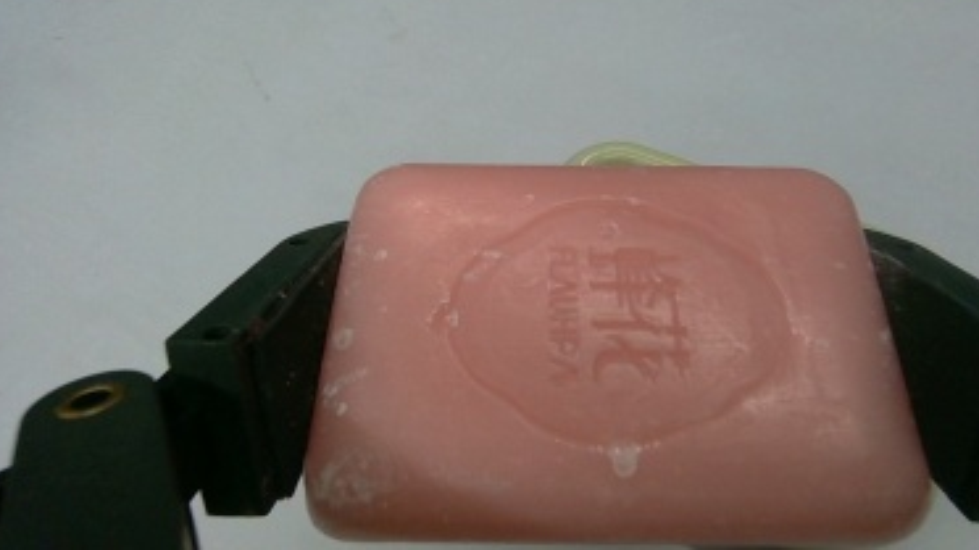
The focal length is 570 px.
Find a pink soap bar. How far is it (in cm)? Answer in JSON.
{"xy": [611, 372], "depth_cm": 6.8}
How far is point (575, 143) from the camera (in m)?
0.24
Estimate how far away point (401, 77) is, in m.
0.27
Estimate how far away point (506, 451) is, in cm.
6.4
